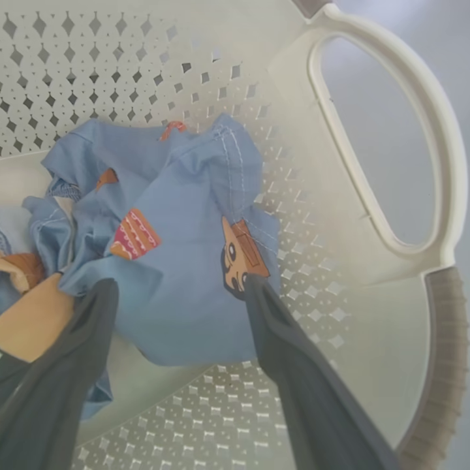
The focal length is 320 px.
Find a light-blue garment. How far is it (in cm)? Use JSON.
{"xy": [186, 175], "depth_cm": 14.0}
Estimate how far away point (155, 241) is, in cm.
12.8
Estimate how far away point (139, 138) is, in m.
0.18
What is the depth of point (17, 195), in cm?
20.4
